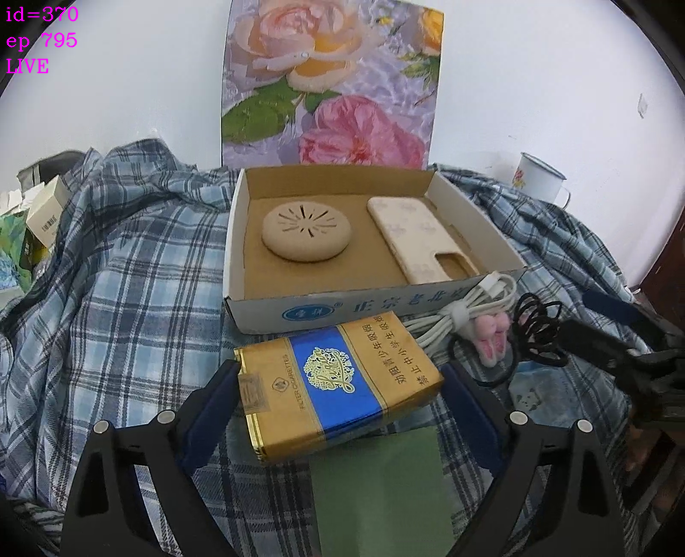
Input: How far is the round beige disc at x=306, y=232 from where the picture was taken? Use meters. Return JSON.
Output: {"answer_m": 0.215}
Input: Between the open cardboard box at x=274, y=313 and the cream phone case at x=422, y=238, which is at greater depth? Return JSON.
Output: {"answer": "cream phone case"}
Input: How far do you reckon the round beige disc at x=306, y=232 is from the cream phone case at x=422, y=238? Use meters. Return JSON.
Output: {"answer_m": 0.108}
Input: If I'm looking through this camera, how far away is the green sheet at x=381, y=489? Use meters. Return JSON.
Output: {"answer_m": 0.099}
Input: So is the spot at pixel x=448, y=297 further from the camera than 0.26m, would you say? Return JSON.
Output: {"answer": false}
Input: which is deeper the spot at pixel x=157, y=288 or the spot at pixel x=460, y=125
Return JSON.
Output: {"answer": "spot at pixel x=460, y=125"}
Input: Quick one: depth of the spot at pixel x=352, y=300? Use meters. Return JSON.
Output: {"answer_m": 0.153}
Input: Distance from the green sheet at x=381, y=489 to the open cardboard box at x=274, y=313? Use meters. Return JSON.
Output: {"answer_m": 0.112}
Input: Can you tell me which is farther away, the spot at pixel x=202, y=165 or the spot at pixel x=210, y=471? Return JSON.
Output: {"answer": "spot at pixel x=202, y=165"}
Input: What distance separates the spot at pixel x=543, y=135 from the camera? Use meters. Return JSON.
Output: {"answer_m": 0.383}
